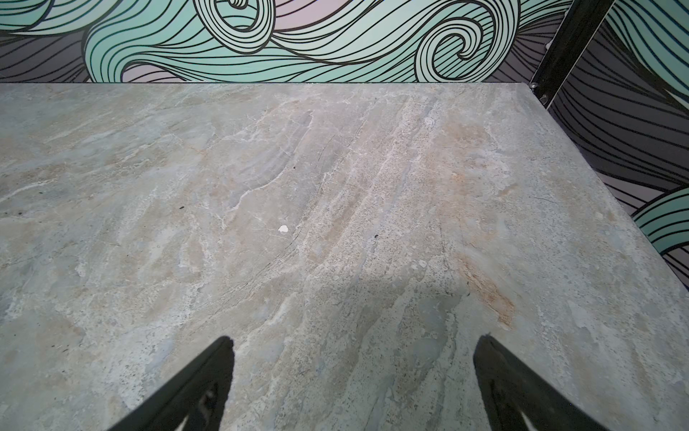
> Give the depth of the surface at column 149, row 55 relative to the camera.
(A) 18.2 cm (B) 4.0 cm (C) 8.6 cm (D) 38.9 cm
(D)
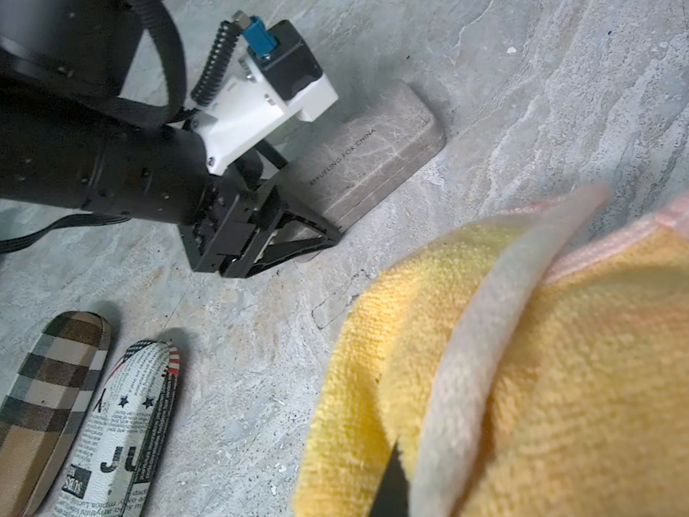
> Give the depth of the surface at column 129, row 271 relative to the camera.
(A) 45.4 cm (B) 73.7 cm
(A)
